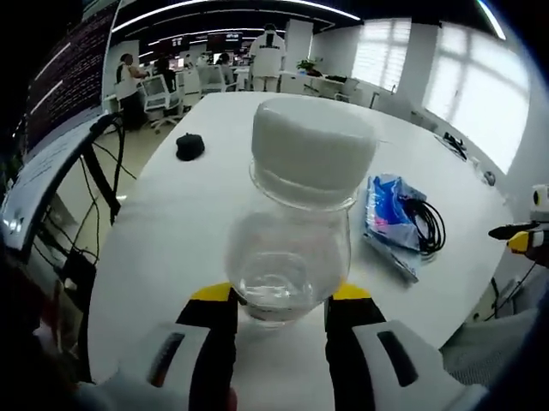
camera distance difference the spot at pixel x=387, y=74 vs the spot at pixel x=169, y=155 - 212.4 cm
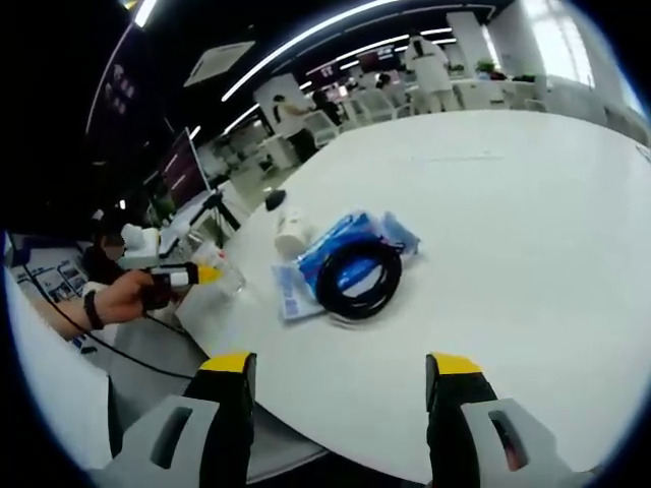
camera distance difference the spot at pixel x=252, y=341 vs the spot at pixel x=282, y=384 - 7.0 cm
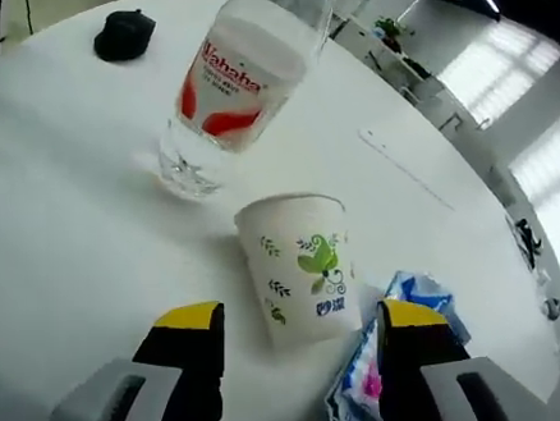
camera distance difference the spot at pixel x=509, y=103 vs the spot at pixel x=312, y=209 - 211.3 cm
